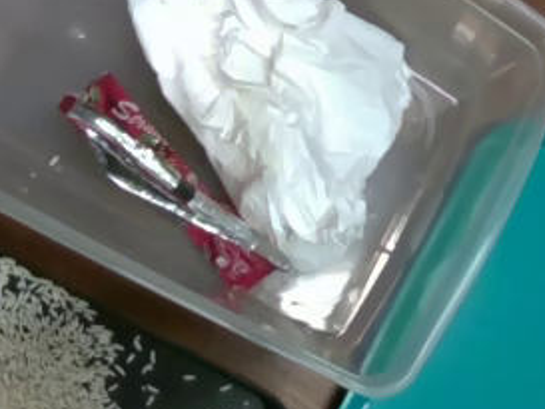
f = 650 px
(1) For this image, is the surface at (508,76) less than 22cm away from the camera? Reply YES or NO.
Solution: NO
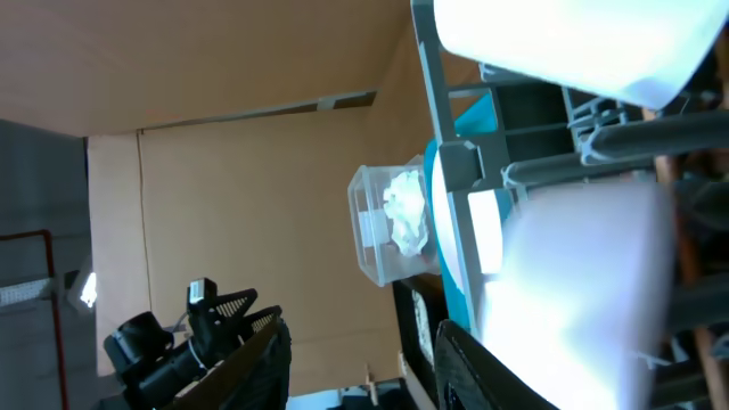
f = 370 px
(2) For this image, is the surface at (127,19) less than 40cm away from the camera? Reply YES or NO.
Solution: NO
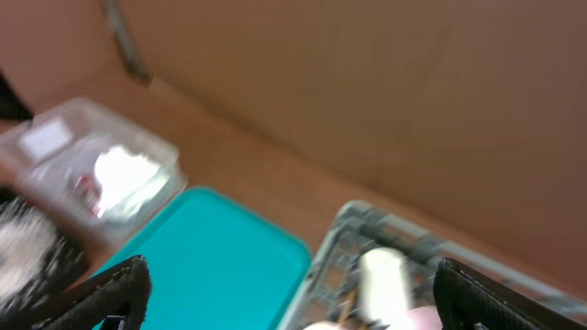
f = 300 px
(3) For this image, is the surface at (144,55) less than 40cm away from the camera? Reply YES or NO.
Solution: NO
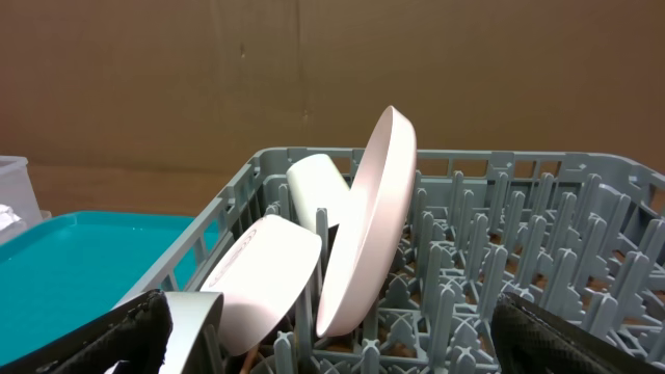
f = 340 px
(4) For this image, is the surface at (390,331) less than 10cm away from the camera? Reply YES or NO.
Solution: NO
